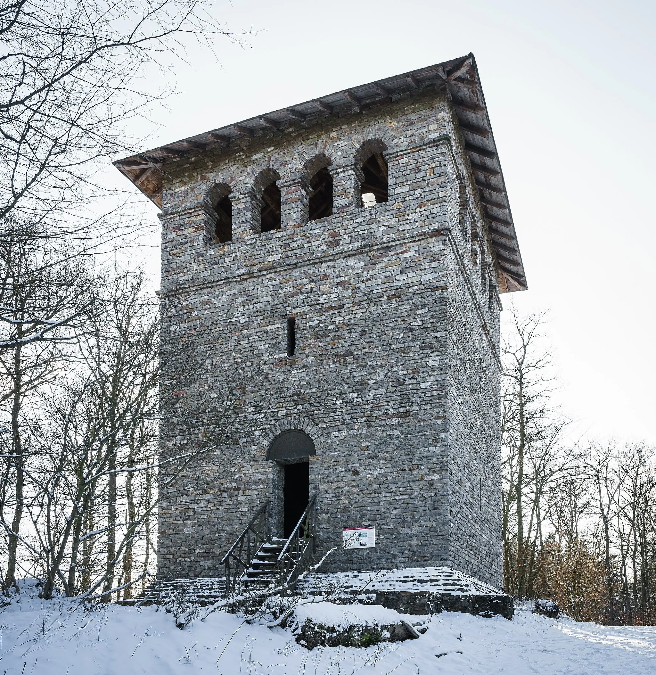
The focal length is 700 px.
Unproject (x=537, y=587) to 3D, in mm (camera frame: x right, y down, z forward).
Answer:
(8065, 9614, 26797)

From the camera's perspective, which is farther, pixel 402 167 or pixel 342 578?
pixel 402 167

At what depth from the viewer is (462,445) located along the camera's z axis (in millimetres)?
13258

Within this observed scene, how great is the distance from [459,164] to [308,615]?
1050 cm

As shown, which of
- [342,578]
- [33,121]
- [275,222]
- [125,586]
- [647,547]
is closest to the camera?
[33,121]

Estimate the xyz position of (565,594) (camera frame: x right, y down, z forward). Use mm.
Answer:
(8495, 9188, 24875)

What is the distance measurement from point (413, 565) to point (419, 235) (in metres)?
5.98

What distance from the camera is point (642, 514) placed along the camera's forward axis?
28734 millimetres

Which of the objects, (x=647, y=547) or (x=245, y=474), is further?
(x=647, y=547)

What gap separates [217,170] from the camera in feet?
52.2

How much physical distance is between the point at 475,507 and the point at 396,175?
694cm

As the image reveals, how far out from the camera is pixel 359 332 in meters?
13.2

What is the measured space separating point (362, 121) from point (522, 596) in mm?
15373

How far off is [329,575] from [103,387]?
517cm

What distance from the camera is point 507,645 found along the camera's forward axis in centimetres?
943

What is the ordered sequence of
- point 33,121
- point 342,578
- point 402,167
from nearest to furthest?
point 33,121 < point 342,578 < point 402,167

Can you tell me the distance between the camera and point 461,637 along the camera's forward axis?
923cm

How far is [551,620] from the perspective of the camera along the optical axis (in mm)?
14555

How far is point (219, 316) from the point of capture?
48.1 ft

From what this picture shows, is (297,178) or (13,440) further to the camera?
(297,178)

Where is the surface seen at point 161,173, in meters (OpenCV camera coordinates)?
(-4.05, -3.97, 16.88)

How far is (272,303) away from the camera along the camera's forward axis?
560 inches

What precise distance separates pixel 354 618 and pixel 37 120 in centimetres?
625
